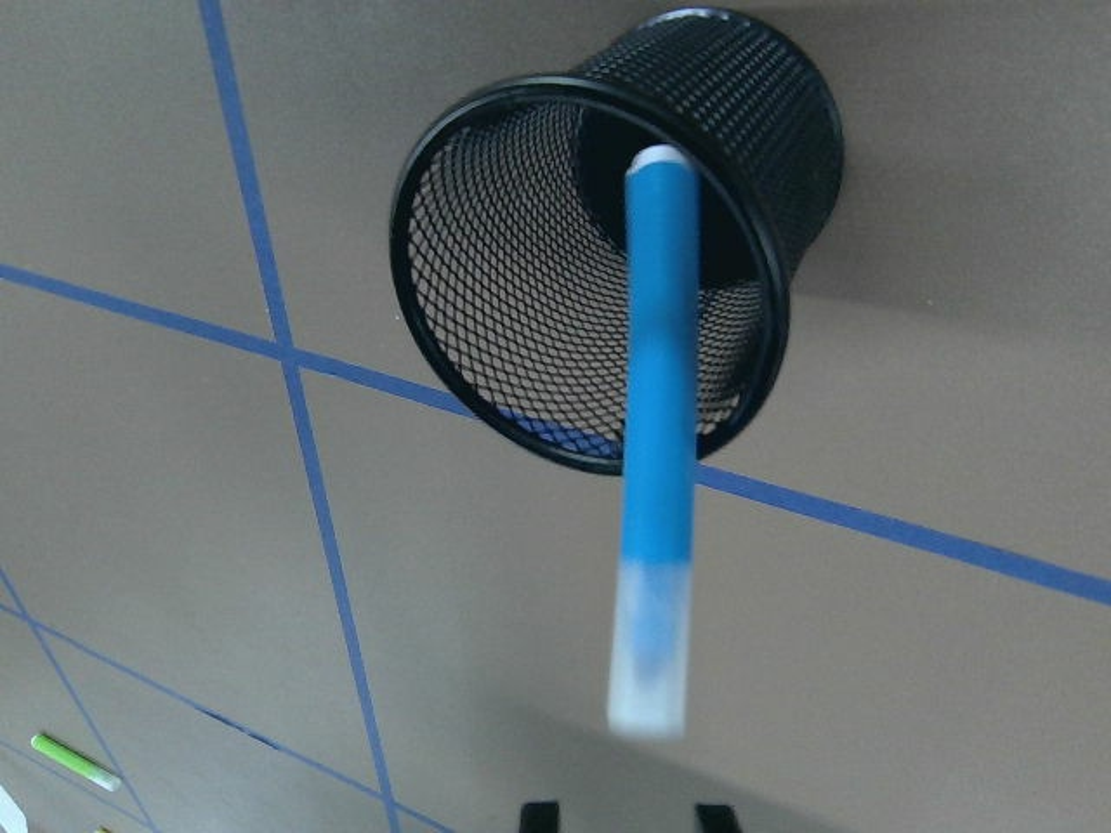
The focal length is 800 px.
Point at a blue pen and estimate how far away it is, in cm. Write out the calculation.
Position in the image: (662, 181)
Edges: (625, 440), (695, 442)
Size in pixels = sqrt((695 - 625)^2 + (442 - 440)^2) = 70 px
Physical size: about 1.3 cm
Distance from the camera = focal length * physical size / size in pixels = 800 * 1.3 / 70 = 14.9 cm
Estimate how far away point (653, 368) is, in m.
0.145
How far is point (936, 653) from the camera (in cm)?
30.5
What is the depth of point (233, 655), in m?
0.589
